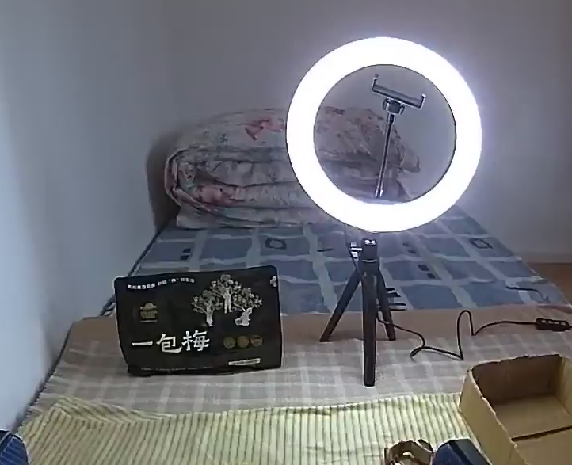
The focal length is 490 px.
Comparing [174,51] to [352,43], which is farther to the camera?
[174,51]

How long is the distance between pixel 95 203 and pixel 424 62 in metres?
0.678

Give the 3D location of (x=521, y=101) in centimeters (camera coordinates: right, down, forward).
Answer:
(97.6, -56.0, 180.5)

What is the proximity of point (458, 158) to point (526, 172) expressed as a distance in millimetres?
1514

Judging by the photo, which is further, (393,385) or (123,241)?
(123,241)

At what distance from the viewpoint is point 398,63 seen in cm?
58.0

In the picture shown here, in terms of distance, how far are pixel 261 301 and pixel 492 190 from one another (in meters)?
1.554

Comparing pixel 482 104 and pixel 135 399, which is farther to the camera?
pixel 482 104

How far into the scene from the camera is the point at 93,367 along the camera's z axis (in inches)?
27.11

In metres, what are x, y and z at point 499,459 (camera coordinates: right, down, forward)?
(0.247, 0.240, 0.466)

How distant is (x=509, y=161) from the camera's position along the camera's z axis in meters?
1.884

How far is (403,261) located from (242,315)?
1.964 ft

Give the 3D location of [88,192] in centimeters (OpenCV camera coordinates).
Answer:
(-38.0, -8.6, 89.5)

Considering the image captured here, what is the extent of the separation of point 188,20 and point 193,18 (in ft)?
0.064

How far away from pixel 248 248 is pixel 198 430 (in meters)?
0.734

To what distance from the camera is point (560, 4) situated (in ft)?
5.441

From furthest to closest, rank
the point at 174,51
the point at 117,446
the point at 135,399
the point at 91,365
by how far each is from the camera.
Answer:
the point at 174,51
the point at 91,365
the point at 135,399
the point at 117,446

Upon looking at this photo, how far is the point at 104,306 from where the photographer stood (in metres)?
0.953

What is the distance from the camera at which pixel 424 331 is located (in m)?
0.803

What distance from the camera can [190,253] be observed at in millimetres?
1255

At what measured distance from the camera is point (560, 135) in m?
1.844

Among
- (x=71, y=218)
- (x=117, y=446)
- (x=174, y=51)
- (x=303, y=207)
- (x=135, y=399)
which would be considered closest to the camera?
(x=117, y=446)

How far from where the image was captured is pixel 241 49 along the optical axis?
171.3 centimetres
